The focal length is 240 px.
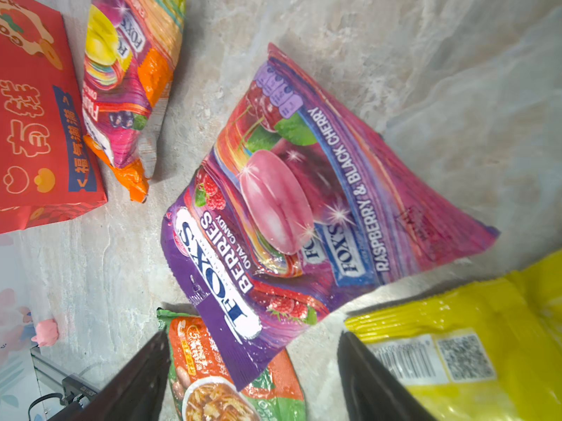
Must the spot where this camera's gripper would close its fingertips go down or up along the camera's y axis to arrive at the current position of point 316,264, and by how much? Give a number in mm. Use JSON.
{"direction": "up", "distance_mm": 28}

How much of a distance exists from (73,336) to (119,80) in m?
0.42

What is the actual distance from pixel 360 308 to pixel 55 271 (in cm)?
47.3

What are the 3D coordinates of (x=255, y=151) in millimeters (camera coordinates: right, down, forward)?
(-13, -27, 114)

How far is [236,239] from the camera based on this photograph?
0.13m

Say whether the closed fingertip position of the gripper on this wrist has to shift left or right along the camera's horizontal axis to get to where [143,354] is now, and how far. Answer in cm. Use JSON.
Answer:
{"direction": "left", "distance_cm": 3.0}

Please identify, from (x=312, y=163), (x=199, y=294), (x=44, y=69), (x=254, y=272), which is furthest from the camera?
(x=44, y=69)

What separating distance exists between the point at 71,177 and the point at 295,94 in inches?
9.55

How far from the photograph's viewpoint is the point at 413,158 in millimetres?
124

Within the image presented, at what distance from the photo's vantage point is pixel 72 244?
0.31 meters

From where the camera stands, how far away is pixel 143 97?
5.81 inches

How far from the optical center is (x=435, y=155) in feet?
0.39

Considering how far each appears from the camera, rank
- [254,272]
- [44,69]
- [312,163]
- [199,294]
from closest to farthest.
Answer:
[312,163]
[254,272]
[199,294]
[44,69]

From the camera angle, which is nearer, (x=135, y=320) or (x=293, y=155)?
(x=293, y=155)

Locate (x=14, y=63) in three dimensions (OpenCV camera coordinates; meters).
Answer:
(-0.234, -0.122, 0.183)

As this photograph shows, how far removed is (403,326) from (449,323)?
20 millimetres

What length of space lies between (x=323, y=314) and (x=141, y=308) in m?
0.23

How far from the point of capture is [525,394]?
3.91 inches

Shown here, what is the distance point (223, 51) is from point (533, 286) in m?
0.20

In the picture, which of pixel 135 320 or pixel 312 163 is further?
pixel 135 320

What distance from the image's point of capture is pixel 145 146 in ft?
0.56

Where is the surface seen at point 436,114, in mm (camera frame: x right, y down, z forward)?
(70, -41, 117)

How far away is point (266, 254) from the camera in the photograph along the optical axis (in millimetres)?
118

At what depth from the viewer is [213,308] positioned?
0.491 feet

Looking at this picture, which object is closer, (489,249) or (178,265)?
(489,249)

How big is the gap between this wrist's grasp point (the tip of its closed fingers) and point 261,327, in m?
0.04

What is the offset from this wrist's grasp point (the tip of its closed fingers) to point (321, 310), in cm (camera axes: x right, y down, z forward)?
(3.0, -0.6, 2.0)
